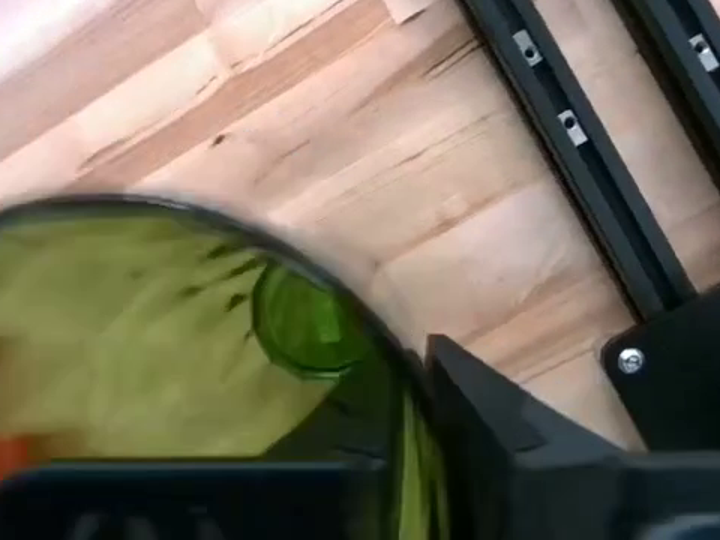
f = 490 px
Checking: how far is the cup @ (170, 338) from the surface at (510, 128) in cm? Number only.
18.7
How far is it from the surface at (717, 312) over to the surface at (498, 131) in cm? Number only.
11.4
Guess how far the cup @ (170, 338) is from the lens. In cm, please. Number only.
23.6
